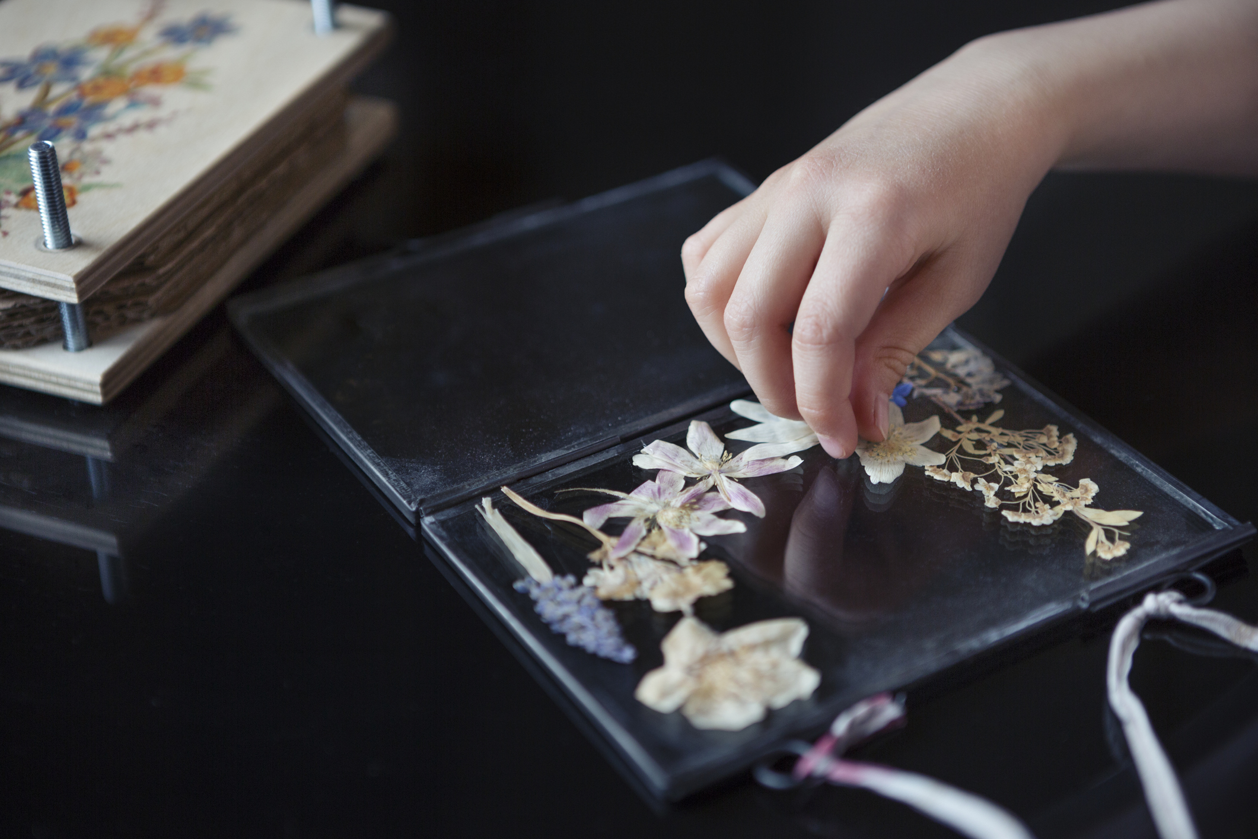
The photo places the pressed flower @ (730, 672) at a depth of 34.7cm.
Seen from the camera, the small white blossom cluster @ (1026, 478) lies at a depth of 39.5cm.
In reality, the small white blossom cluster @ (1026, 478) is 2.4cm wide.
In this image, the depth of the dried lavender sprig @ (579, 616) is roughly 36.1cm.
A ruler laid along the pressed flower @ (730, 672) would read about 3.7cm.
